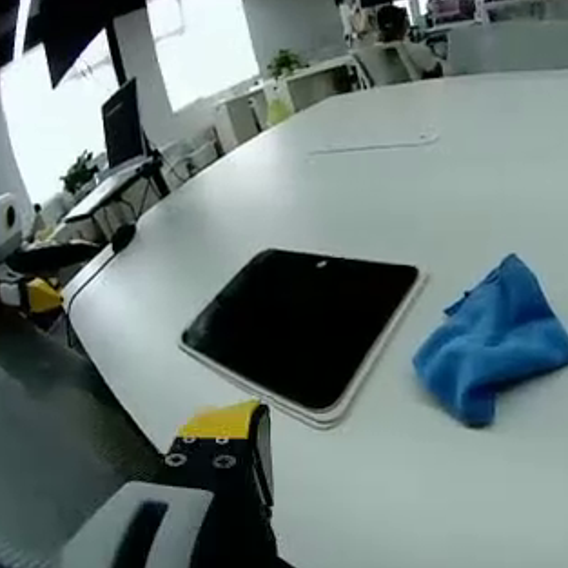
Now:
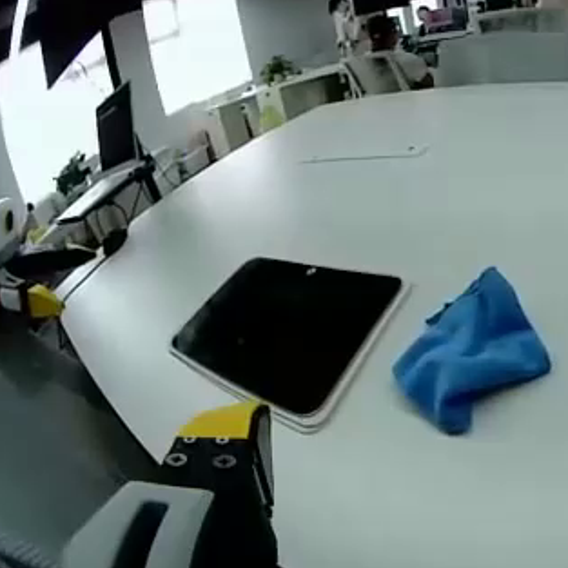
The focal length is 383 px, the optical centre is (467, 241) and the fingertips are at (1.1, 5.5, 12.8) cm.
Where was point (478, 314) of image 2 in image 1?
[500, 302]
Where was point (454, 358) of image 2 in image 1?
[477, 348]
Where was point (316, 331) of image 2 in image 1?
[331, 323]
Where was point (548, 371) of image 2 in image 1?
out of view
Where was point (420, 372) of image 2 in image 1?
[441, 363]
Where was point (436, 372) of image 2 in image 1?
[458, 363]
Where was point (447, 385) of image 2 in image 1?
[470, 376]
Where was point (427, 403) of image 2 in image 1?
[448, 395]
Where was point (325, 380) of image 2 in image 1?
[341, 373]
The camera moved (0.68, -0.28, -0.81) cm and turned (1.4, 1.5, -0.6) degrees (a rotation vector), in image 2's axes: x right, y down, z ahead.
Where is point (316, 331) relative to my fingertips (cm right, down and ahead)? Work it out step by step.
In image 1: (331, 323)
Lens distortion: too large to triangulate
Estimated depth ≈ 29.7 cm
Right of the camera ≈ -12.6 cm
Down from the camera ≈ 7.6 cm
From the fingertips = (right, down, depth) − fingertips = (-12.6, 7.6, 29.7) − (1.1, 5.5, 12.8) = (-13.7, 2.1, 16.9) cm
Would the fingertips close on that exact spot? no
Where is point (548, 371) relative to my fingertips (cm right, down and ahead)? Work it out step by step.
In image 1: out of view, so can't triangulate
Estimated depth ≈ 24.0 cm
Right of the camera ≈ 5.4 cm
Down from the camera ≈ 8.6 cm
From the fingertips = (right, down, depth) − fingertips = (5.4, 8.6, 24.0) − (1.1, 5.5, 12.8) = (4.3, 3.1, 11.2) cm
Would the fingertips close on that exact spot? no
